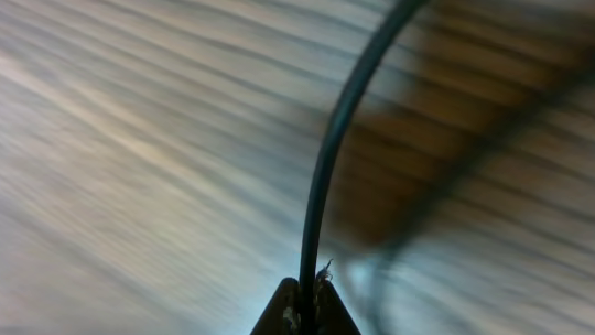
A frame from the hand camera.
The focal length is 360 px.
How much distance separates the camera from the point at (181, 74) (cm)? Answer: 9.8 cm
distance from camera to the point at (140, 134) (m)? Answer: 0.113 m
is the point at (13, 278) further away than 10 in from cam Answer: no
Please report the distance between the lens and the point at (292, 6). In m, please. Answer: 0.080 m
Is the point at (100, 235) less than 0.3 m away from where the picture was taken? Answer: yes
